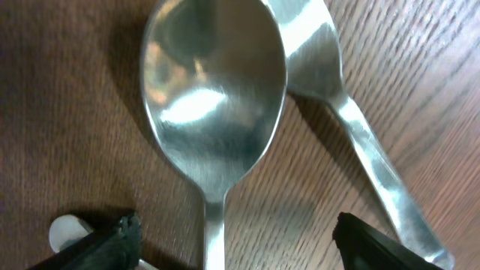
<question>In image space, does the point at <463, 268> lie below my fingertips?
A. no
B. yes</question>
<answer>B. yes</answer>
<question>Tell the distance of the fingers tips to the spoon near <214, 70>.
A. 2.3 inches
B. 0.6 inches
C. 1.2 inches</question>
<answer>A. 2.3 inches</answer>
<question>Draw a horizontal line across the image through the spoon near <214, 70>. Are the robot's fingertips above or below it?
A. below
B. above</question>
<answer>A. below</answer>
